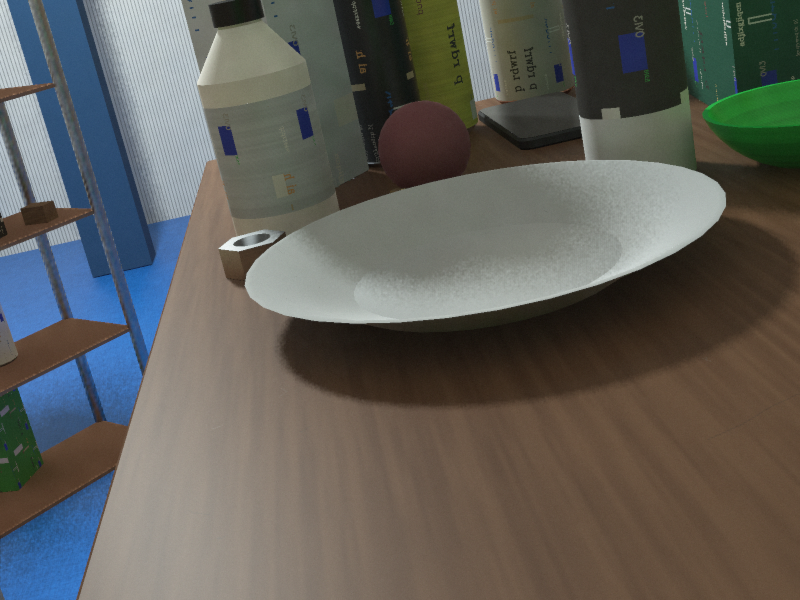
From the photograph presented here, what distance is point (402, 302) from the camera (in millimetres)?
484

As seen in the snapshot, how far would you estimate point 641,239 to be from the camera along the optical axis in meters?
0.49

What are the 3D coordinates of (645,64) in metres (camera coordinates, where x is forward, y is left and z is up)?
(0.569, -0.128, 0.123)

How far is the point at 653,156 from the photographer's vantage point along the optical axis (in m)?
0.58

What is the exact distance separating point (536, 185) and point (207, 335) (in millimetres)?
194

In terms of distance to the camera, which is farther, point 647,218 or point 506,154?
point 506,154

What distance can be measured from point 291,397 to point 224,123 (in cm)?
25.5

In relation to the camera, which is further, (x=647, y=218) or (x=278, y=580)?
(x=647, y=218)

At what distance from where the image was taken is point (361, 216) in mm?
580

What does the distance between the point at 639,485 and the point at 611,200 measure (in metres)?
0.26

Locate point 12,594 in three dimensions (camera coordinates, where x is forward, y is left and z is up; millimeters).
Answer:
(1557, 553, -420)

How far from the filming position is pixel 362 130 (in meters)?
0.77

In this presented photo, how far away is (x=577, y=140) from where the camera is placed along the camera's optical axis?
73.2cm

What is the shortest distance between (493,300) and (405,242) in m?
0.11

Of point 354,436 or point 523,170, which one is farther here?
point 523,170

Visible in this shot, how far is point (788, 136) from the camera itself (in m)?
0.54

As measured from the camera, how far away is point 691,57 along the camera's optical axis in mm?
769
